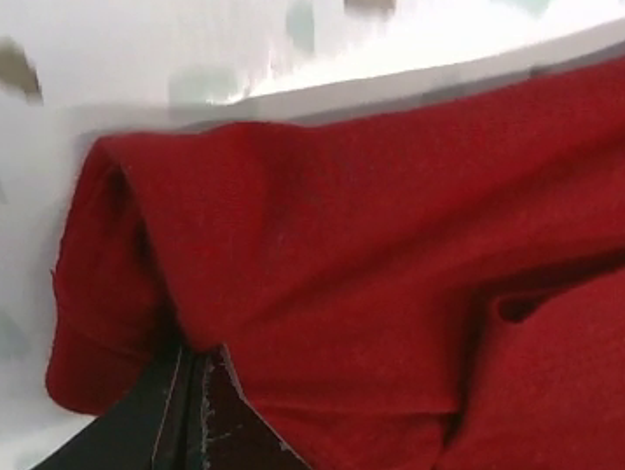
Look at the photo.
Report the depth value at the point at (515, 369).
~17.4 cm
Quick one: the point at (84, 371) nearer the lens than the point at (517, 414)?
yes
Which is at less depth: the point at (166, 91) or the point at (590, 196)?
the point at (166, 91)
Would you say the point at (339, 229) or the point at (568, 467) is farther from the camera?
the point at (568, 467)
In three-dimensional space, how far apart are the point at (590, 196) and the point at (515, 369)?
~4.6 cm
How far would I have to move to get from the point at (517, 414) to the point at (568, 467) in a straight line?
~3.4 cm
